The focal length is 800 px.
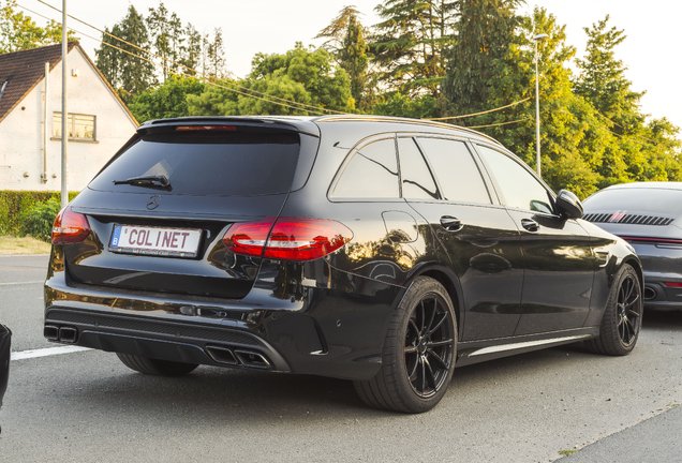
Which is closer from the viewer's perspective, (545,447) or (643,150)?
(545,447)

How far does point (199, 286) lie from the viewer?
12.8 feet

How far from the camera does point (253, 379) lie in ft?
17.3

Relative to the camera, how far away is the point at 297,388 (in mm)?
5047

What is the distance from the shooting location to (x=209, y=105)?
58.1 metres

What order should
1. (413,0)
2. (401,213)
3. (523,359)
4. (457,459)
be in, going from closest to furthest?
(457,459)
(401,213)
(523,359)
(413,0)

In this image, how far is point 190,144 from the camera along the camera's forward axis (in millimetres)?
4406

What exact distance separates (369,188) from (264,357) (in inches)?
44.5

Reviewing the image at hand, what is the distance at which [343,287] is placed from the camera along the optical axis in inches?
155

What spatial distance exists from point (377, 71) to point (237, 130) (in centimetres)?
6304

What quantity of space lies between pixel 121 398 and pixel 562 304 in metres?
3.08

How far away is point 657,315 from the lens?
925cm

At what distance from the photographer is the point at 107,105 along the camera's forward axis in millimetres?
34656

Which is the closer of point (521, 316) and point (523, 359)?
point (521, 316)

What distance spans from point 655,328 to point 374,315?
514cm

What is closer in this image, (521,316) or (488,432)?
(488,432)

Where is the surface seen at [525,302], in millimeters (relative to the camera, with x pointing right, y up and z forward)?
(1225, -472, 5297)

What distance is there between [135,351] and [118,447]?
52cm

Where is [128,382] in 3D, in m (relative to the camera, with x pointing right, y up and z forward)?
(-1.36, -0.96, 5.10)

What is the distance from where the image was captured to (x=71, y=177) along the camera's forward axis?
3312cm

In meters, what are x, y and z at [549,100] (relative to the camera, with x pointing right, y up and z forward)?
(12.38, 7.80, 47.47)

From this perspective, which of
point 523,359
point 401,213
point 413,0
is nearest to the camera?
point 401,213

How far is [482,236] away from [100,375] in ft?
8.67
